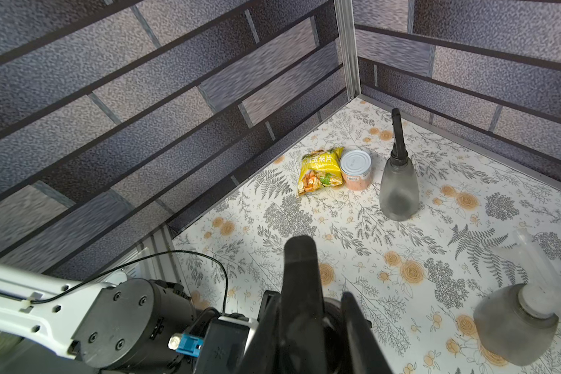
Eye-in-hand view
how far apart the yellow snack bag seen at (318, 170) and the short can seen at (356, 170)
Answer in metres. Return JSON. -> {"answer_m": 0.10}
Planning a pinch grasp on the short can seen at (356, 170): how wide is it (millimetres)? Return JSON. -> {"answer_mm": 71}
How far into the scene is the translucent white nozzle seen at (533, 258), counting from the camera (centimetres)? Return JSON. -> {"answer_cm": 25}
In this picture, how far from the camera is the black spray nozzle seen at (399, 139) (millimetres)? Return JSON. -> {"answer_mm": 419}
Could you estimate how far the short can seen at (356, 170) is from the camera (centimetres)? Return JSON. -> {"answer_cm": 57}
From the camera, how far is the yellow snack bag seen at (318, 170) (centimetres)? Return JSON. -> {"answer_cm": 62}
